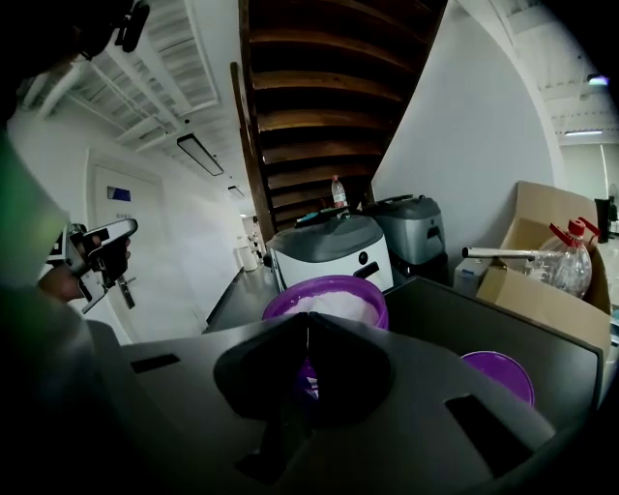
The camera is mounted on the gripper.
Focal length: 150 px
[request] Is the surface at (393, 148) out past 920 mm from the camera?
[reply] yes
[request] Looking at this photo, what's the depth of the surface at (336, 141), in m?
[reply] 1.135
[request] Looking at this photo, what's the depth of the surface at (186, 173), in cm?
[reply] 202.5
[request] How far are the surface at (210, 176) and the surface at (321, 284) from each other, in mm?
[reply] 3732
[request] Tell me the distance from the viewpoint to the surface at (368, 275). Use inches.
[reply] 22.5
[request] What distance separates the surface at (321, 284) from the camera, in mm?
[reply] 256
